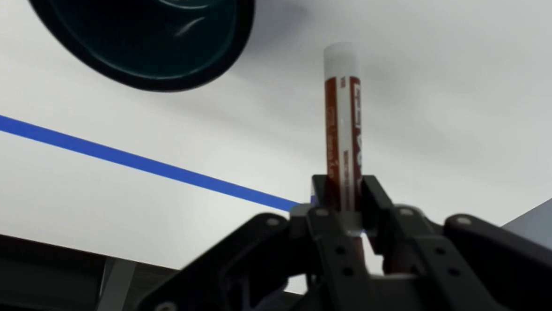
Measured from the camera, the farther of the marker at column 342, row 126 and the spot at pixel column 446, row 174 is the spot at pixel column 446, row 174.
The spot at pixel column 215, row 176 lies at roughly 15.6 in from the camera.
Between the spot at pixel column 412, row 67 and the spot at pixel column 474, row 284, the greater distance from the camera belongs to the spot at pixel column 412, row 67.
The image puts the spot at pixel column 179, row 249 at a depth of 20.9 in.
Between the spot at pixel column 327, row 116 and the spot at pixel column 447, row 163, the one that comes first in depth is the spot at pixel column 327, row 116.
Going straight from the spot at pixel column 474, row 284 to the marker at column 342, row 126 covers 3.7 in.
